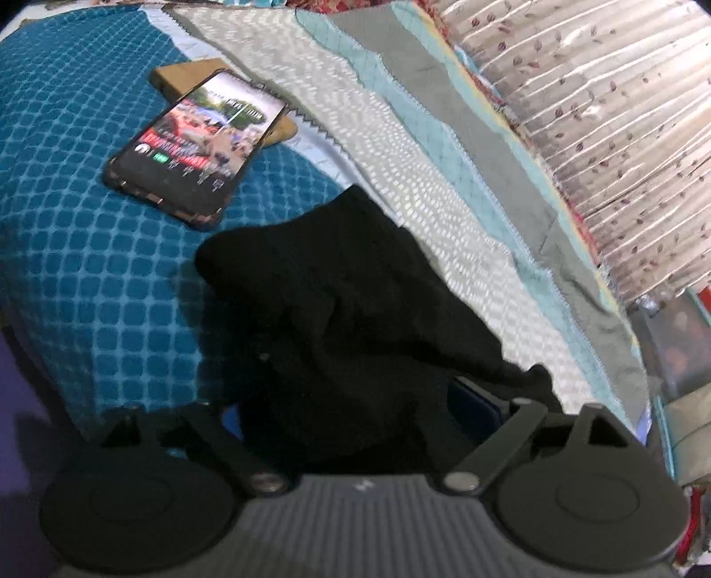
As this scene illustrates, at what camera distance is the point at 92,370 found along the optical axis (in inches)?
3.90

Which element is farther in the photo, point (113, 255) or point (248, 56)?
point (248, 56)

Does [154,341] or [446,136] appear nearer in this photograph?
[154,341]

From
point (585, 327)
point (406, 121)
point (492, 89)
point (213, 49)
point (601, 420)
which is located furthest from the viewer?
point (492, 89)

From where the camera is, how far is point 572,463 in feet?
0.191

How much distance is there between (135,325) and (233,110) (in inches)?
6.82

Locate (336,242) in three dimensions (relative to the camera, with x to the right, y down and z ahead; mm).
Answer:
(-13, -31, 166)

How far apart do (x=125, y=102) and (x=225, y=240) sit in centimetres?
16.5

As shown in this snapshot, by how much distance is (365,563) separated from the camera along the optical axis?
40 millimetres

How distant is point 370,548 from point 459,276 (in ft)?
1.090

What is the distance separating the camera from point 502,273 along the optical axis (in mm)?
489

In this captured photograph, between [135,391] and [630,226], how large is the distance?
5.491ft

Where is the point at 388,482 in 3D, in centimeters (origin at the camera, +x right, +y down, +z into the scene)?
(0.5, 3.7, 6.1)

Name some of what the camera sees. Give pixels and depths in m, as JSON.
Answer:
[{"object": "lit phone", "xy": [195, 141], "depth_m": 0.170}, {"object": "blue checked bedspread", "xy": [89, 275], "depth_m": 0.109}, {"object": "striped quilt", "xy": [448, 146], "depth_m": 0.528}, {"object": "tan card", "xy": [187, 78], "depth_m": 0.193}]

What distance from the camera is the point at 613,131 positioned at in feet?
3.019

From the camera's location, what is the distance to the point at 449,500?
54mm

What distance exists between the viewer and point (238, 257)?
12.5cm

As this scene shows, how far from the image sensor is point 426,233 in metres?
0.347
